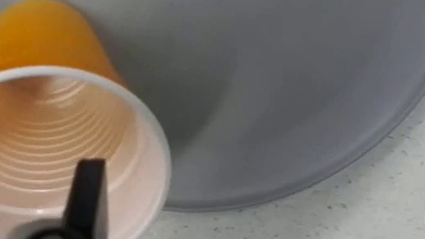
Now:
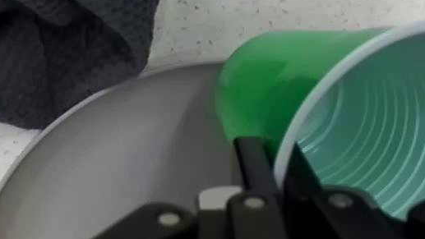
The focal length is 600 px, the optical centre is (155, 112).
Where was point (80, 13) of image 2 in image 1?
out of view
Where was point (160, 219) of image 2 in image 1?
on the gripper
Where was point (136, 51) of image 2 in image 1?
out of view
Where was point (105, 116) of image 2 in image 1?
out of view
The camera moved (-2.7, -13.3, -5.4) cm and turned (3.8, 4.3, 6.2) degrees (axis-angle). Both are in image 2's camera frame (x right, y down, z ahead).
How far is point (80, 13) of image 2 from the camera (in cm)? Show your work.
Match in image 1: out of view, so can't triangulate
Depth by eye: about 25.7 cm
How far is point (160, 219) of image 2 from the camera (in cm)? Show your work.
Match in image 1: it moves with the camera, so can't triangulate
Depth by eye: about 11.9 cm
